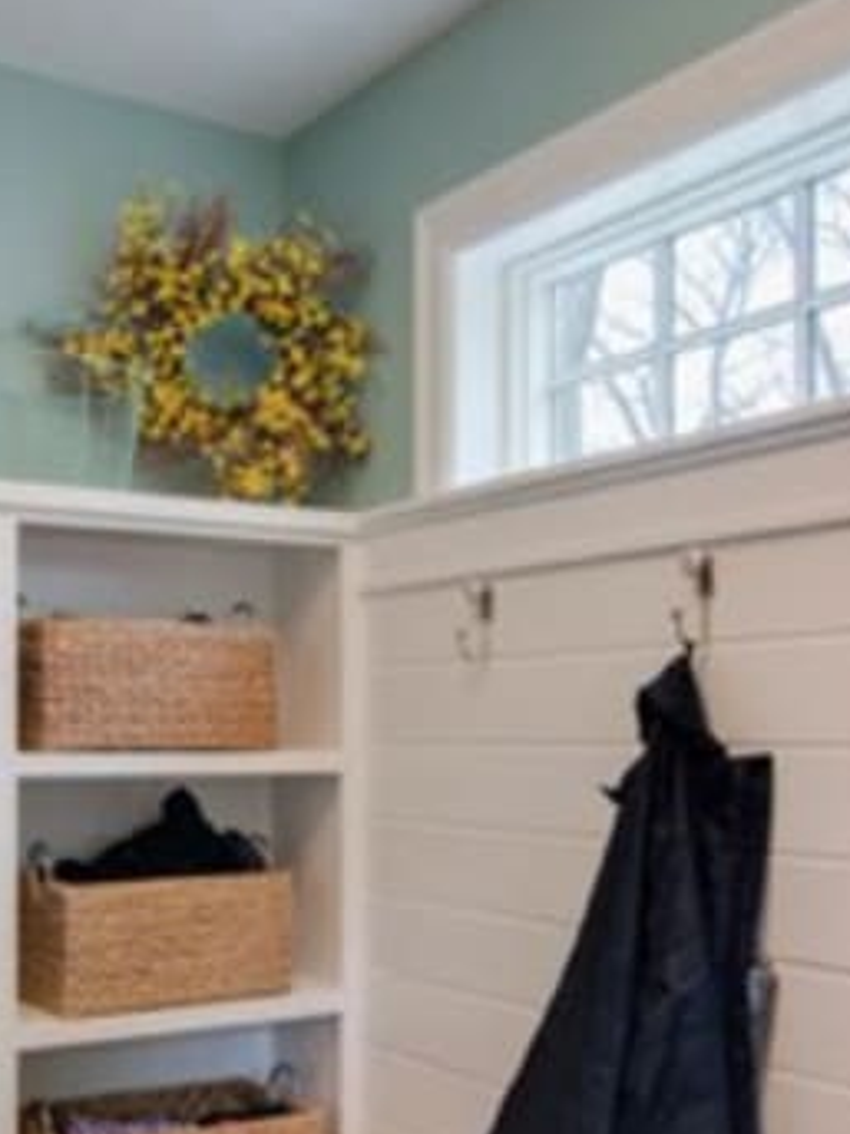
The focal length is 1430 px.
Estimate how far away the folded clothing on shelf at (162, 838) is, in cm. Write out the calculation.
Edges: (49, 867), (267, 854)
Real span ≈ 37.9 cm
Apparent span = √((267 - 49)² + (867 - 854)²) = 218 px
Distance = focal length · real span / apparent span = 1430 · 37.9 / 218 = 248.6 cm
